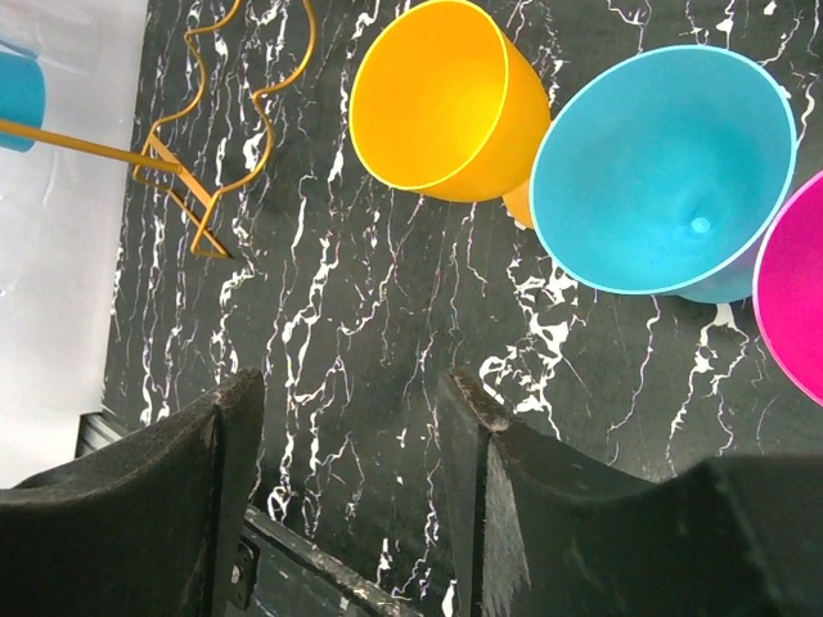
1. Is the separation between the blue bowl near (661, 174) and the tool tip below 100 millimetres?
No.
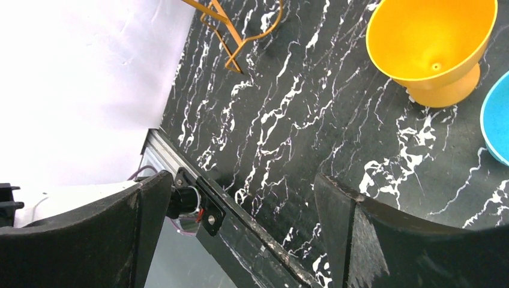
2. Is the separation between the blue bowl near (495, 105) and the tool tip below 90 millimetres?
No.
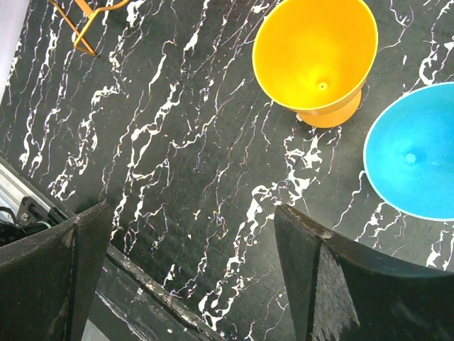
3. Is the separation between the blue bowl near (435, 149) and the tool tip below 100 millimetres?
No.
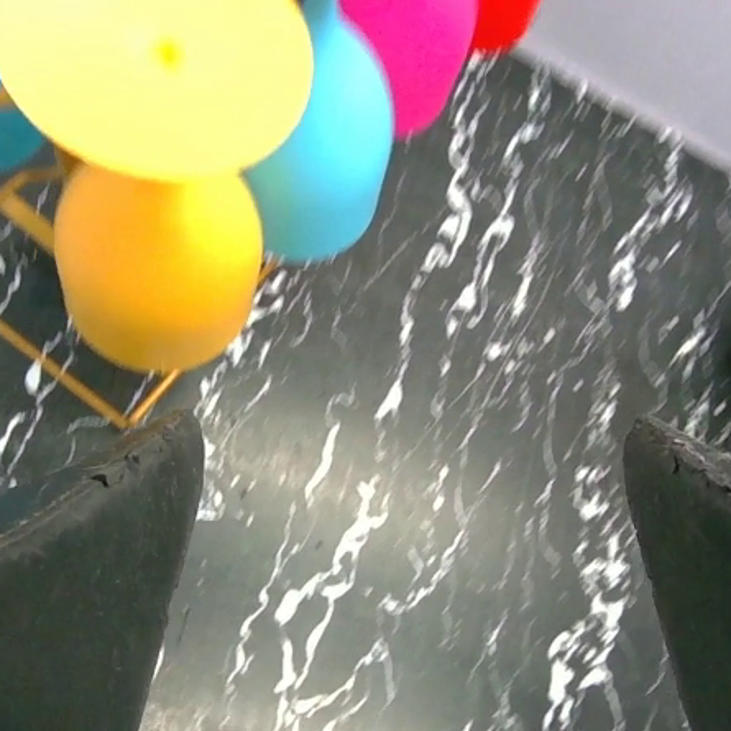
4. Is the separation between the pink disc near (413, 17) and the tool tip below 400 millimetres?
Yes.
